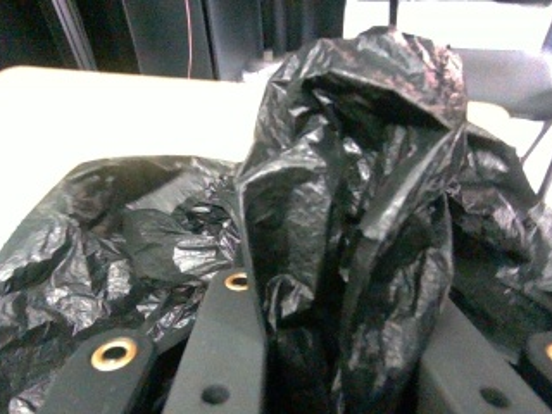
Operator: distance camera the black plastic bag at [347, 225]
(in millimeters) Return JSON.
Robot: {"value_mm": 67}
Operator: For this image, determine the depth of the point at [326, 247]. (in millimeters) Return JSON.
Robot: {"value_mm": 65}
Operator: how far away is the point at [332, 202] from the camera in this shot
(in millimeters) Return JSON.
Robot: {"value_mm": 64}
Operator: Tell me which of the point at [395, 200] and the point at [64, 154] is more distant from the lens. Return JSON.
Robot: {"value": "point at [64, 154]"}
Operator: For this image, determine the depth of the point at [376, 228]. (in millimeters) Return JSON.
Robot: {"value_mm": 60}
Operator: depth from camera for the point at [326, 359]
(in millimeters) Return JSON.
Robot: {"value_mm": 69}
